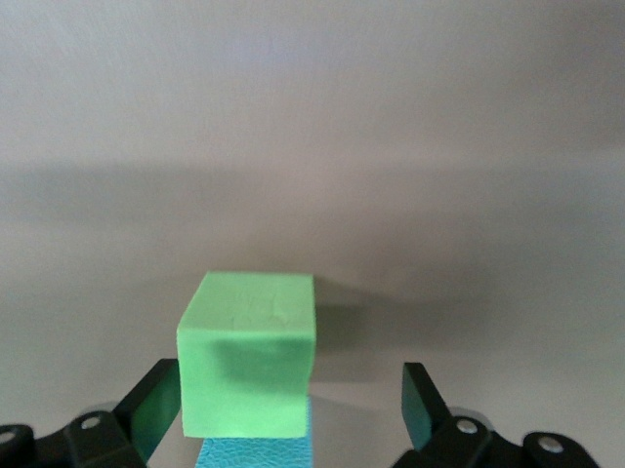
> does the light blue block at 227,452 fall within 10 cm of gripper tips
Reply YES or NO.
YES.
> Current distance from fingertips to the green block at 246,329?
Measured from the fingertips, the green block at 246,329 is 3.6 cm away.
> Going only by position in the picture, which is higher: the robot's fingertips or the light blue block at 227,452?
The robot's fingertips are higher in the picture.
